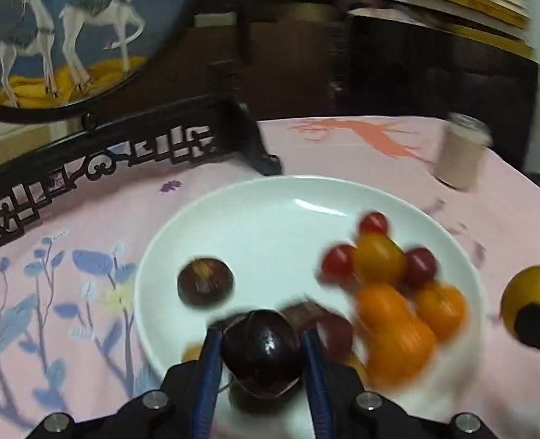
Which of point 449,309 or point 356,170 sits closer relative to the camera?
point 449,309

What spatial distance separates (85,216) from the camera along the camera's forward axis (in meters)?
0.329

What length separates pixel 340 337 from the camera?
158 millimetres

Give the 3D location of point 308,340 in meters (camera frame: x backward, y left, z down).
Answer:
(-0.108, -0.013, 0.041)

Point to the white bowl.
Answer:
(260, 211)

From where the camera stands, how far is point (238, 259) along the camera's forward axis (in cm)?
27.3

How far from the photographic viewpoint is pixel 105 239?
0.972ft

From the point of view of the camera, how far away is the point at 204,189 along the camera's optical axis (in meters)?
0.374

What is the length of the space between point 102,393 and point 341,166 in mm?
368

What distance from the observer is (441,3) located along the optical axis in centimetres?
95.6

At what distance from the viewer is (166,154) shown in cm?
37.9

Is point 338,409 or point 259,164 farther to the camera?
point 259,164

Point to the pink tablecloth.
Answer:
[54, 342]

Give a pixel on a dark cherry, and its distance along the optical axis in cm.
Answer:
(261, 351), 10.4 cm

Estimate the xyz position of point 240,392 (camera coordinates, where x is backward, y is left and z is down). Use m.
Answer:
(-0.158, 0.015, 0.090)

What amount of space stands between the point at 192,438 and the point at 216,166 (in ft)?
1.221

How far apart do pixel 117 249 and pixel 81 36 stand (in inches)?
8.47

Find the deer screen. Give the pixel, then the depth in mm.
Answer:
(54,11), 218 mm

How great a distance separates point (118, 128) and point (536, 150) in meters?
1.658

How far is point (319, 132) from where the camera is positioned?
51.3cm

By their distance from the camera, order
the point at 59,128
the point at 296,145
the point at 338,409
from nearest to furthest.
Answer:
the point at 338,409, the point at 296,145, the point at 59,128
